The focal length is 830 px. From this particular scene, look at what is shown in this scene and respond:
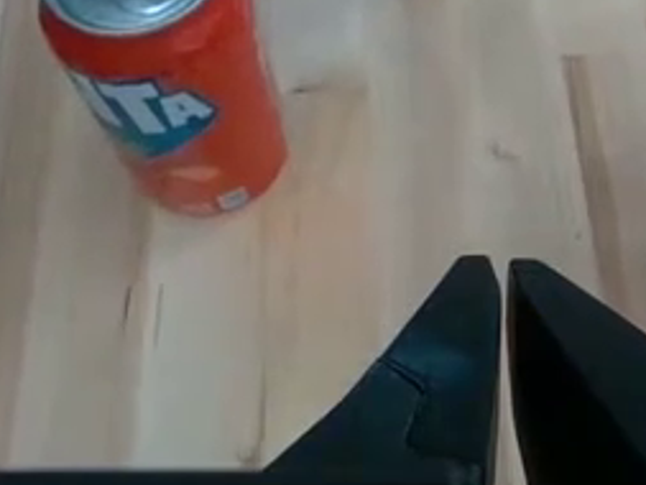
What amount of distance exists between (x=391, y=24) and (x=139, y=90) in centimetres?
15.8

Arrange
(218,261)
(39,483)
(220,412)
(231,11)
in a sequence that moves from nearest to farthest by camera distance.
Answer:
(39,483), (231,11), (220,412), (218,261)

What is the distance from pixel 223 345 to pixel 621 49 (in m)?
0.216

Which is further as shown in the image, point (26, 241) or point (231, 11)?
point (26, 241)

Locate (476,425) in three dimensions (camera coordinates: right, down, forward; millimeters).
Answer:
(12, 14, 65)

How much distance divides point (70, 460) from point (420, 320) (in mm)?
261

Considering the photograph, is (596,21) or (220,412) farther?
(596,21)

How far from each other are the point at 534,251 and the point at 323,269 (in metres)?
0.085

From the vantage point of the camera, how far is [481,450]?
63 millimetres

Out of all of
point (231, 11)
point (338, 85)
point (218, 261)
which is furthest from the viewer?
point (338, 85)

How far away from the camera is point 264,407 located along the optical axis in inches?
12.46

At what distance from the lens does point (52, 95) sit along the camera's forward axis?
37.5 cm

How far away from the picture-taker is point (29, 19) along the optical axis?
39.2 cm

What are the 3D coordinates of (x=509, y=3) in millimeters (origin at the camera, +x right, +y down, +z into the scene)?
(88, -112, 374)

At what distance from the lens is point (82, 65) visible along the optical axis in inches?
9.80

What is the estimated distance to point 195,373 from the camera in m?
0.324

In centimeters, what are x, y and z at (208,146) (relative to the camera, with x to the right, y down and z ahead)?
(-3.8, -3.3, 28.9)

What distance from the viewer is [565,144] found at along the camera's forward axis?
345 mm

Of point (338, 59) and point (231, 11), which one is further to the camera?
point (338, 59)

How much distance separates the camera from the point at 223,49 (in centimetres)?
25.3

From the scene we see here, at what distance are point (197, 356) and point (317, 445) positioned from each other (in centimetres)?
26.8

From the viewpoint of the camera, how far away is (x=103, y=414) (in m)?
0.322

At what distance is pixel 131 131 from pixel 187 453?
11.8 cm
